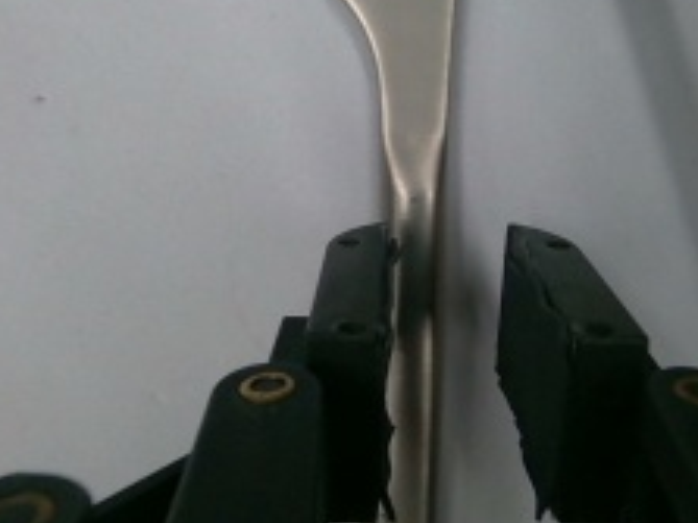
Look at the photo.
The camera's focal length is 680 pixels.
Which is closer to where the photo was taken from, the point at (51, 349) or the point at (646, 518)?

point at (646, 518)

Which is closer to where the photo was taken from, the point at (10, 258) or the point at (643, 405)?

point at (643, 405)

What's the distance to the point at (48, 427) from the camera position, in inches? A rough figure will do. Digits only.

5

